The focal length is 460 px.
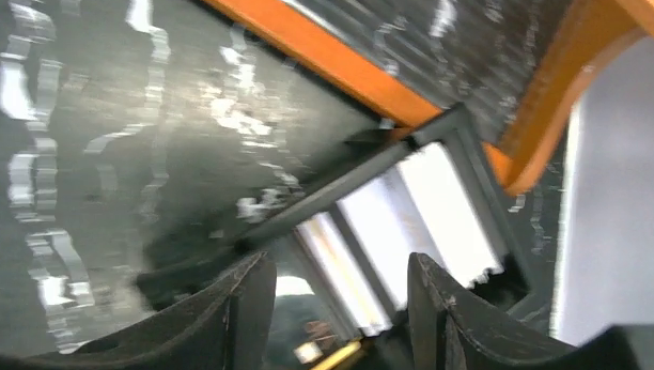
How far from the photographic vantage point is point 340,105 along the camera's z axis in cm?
28.2

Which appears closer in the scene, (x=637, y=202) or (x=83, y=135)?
(x=83, y=135)

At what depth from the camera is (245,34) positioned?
0.866 feet

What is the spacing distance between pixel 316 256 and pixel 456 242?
0.253ft

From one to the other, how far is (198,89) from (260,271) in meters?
0.16

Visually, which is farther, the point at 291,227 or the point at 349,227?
the point at 349,227

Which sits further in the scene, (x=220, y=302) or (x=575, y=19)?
(x=575, y=19)

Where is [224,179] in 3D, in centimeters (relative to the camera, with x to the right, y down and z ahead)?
(-5.7, -0.3, 26.8)

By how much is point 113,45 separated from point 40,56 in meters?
0.03

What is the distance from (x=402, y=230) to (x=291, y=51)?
0.12 metres

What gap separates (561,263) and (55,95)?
1.162ft

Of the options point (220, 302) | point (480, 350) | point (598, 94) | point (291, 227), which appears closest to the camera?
point (480, 350)

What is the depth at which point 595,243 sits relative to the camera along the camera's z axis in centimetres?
34.9

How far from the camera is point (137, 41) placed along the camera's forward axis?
25.0cm

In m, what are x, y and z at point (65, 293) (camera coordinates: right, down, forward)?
(-0.137, 0.058, 0.252)

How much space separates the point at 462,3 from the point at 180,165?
0.20 metres

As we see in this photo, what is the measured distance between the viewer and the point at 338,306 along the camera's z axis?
26.4 centimetres

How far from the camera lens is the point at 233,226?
272 mm

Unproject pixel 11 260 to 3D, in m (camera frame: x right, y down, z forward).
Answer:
(-0.159, 0.038, 0.244)

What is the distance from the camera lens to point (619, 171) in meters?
0.33

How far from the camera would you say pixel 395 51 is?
0.29 meters

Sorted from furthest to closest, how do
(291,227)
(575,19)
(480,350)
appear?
(575,19) > (291,227) > (480,350)

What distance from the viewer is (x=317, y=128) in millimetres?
280
